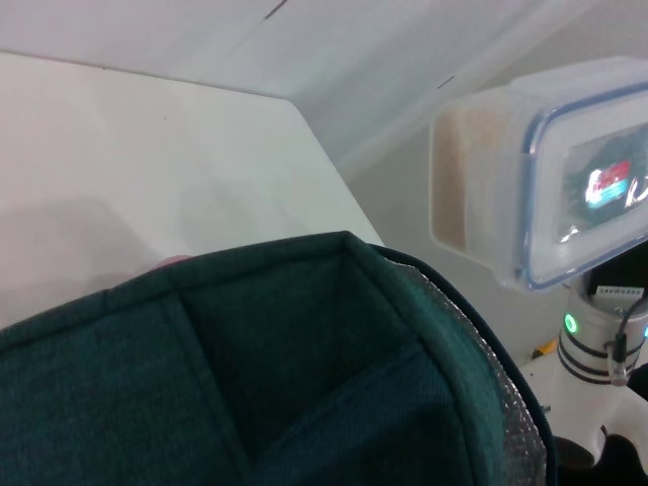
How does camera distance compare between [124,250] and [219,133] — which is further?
[219,133]

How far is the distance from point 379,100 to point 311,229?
453mm

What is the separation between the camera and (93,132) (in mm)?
463

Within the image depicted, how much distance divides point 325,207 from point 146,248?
33.6cm

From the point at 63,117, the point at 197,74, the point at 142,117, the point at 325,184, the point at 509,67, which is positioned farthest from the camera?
the point at 509,67

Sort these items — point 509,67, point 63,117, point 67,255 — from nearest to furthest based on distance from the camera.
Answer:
point 67,255, point 63,117, point 509,67

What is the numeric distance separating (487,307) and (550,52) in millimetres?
595

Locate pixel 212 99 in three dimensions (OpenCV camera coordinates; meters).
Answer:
(-0.110, -0.153, 0.649)

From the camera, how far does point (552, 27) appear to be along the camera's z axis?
1.266 meters

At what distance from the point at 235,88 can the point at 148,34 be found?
194 millimetres

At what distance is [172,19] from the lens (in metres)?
0.509

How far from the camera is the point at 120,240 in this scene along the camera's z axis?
423 millimetres

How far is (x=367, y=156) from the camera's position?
1408 millimetres

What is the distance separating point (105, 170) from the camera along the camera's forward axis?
1.478ft

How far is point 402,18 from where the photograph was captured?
778mm

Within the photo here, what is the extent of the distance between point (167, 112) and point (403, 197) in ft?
3.318

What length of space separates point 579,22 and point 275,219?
1020 millimetres

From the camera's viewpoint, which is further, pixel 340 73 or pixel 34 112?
pixel 340 73

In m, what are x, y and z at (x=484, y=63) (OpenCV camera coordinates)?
(0.329, -0.360, 1.223)

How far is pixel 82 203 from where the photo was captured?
41.3 centimetres

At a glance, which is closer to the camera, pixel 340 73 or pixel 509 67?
pixel 340 73

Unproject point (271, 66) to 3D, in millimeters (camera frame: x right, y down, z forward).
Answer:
(-51, -202, 697)

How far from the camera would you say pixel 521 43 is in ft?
4.066
